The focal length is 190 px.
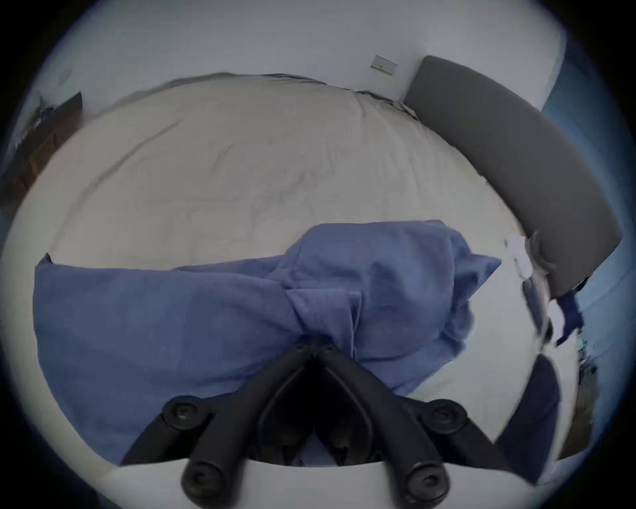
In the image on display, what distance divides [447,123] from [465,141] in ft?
0.57

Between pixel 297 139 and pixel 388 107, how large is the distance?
915 millimetres

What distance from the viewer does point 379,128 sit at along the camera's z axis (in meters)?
0.43

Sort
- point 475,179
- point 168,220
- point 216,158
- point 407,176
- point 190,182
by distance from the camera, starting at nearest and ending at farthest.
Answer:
point 168,220, point 190,182, point 216,158, point 407,176, point 475,179

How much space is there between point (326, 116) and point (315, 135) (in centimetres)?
14.7

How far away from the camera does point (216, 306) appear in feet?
0.38

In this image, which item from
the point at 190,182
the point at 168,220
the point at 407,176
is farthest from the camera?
the point at 407,176

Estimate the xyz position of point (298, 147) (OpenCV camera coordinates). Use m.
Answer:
(-0.028, -0.158, 0.247)

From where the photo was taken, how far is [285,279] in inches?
5.36

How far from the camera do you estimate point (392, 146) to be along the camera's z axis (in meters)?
0.36

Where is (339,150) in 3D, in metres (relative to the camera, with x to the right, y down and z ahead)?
(0.034, -0.171, 0.274)

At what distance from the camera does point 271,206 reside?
0.17 metres

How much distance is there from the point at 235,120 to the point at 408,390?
452 mm

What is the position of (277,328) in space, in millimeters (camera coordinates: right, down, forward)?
(-28, 49, 119)

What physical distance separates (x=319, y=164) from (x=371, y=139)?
8.20 inches

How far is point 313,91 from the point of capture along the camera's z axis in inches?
21.41

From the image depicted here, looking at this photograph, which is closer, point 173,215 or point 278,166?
point 173,215

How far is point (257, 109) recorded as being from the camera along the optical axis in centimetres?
31.7

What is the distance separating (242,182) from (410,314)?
20.5 cm

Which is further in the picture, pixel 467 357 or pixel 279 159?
pixel 279 159

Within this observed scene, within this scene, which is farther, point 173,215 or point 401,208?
point 401,208

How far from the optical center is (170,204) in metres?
0.14

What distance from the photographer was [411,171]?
1.033 ft
